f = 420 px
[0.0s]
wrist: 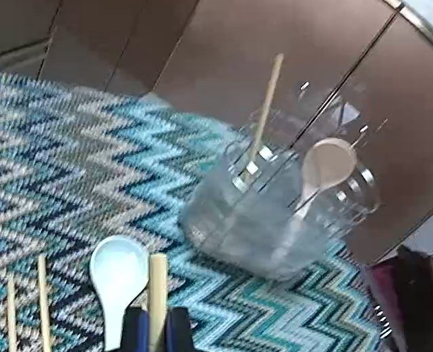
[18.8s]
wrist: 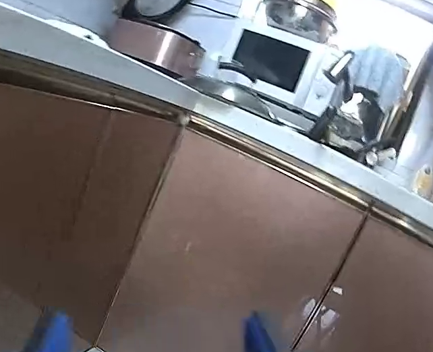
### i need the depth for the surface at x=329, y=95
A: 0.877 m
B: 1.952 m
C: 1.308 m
C

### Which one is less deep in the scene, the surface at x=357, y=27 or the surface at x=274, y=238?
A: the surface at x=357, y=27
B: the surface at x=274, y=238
B

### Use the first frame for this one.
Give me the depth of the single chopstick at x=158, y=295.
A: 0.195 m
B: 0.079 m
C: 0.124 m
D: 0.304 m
C

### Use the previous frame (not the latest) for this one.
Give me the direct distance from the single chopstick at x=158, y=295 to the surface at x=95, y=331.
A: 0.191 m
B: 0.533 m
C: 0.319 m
A

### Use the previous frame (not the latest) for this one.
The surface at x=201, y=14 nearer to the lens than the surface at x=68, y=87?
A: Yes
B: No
B

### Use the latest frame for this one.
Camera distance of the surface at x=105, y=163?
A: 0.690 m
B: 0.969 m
A

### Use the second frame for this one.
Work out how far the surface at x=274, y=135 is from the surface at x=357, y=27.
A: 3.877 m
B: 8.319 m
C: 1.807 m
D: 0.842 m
D

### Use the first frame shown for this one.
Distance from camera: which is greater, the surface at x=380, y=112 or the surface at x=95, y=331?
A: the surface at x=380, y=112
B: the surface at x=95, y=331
A

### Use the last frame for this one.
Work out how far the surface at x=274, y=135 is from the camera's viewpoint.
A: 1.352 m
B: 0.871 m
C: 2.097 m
B

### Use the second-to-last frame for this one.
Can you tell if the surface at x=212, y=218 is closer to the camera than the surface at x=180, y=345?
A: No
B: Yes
A

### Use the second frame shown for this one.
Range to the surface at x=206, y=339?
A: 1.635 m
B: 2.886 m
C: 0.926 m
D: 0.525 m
C

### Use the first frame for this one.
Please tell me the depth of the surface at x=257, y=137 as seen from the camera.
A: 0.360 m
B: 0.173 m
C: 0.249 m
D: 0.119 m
A

